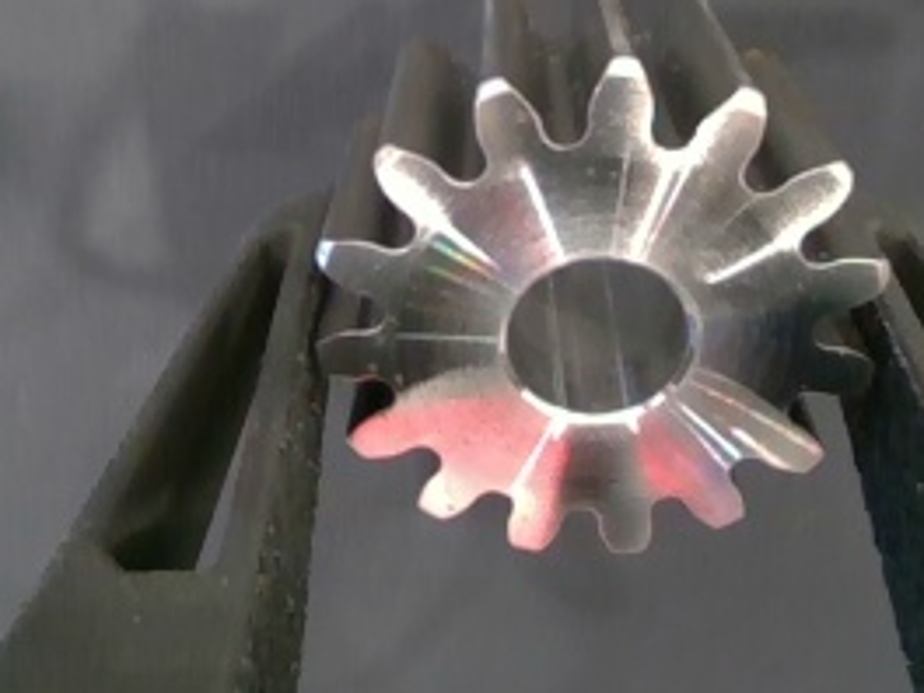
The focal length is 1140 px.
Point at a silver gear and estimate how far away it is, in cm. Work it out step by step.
Location: (509, 344)
Opposite edges: (388, 388), (835, 213)
Apparent size = √((835 − 388)² + (388 − 213)²) = 480 px
Physical size ≈ 4.1 cm
Distance from the camera = focal length × physical size / apparent size = 1140 × 4.1 / 480 = 9.7 cm
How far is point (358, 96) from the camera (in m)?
0.17
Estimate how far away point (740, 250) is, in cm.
9.6
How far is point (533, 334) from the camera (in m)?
0.10
